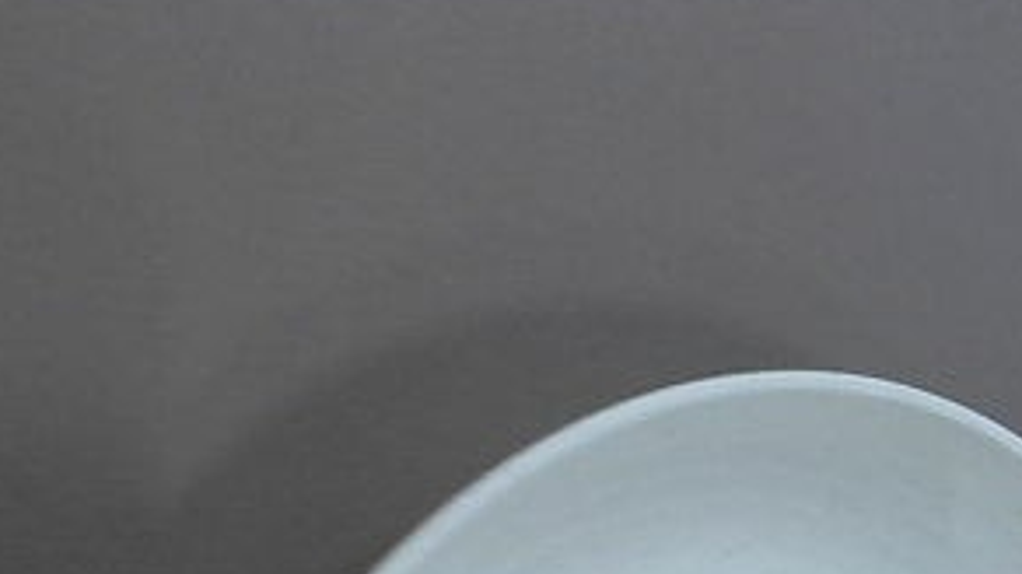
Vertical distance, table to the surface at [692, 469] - 1.9 cm
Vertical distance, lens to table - 21.4 cm
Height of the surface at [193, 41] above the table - 0.0 cm
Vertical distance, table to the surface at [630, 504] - 1.6 cm
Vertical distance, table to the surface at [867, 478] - 2.0 cm
